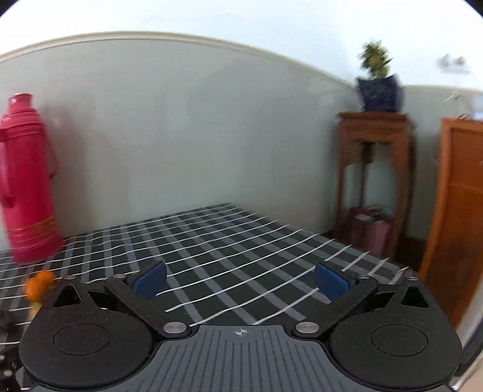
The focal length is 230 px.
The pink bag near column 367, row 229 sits 819 mm from the camera.
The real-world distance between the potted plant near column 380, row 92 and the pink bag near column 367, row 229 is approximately 571 mm.
